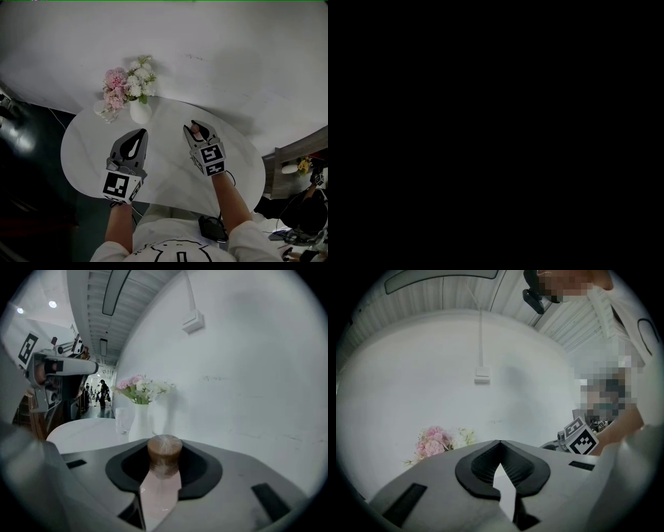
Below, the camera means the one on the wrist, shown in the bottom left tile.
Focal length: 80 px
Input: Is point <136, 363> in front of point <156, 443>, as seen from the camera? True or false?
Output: False
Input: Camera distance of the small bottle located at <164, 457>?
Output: 78 mm
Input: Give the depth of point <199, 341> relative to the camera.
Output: 268 mm
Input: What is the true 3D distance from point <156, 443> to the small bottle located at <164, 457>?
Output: 19 mm
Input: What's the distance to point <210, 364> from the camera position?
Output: 246 mm
